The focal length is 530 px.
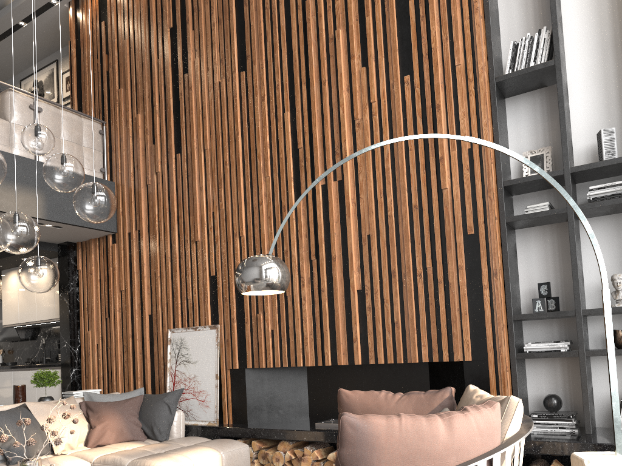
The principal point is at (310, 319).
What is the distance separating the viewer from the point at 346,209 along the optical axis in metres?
4.56

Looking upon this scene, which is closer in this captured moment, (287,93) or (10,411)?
(10,411)

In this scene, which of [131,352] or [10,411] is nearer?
[10,411]

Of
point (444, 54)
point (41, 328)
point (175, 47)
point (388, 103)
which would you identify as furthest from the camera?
point (41, 328)

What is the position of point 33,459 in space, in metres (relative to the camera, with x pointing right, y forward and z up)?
(-1.56, 2.98, -0.79)

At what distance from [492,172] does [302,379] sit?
8.52ft

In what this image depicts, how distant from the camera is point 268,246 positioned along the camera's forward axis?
505 cm

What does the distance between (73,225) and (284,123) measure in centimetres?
261

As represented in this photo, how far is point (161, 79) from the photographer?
5866mm

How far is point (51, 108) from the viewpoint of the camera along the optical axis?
5777 millimetres

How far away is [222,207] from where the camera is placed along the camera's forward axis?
5352mm

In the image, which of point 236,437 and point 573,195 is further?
point 236,437

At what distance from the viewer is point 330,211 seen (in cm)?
466

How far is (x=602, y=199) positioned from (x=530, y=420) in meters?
2.04

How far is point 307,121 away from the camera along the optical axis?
189 inches

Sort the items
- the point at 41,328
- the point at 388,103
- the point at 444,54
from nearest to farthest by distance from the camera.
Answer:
the point at 444,54 → the point at 388,103 → the point at 41,328

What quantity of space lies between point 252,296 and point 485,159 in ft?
7.89

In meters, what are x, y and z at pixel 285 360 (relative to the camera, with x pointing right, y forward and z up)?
(-0.23, 4.91, -0.38)

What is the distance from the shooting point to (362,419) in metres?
2.12

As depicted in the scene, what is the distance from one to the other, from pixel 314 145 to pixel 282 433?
8.51 ft

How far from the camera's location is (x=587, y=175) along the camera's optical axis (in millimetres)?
3888

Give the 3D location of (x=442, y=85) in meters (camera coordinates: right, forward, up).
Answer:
(1.03, 4.16, 1.83)

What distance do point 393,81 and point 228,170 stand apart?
6.07ft
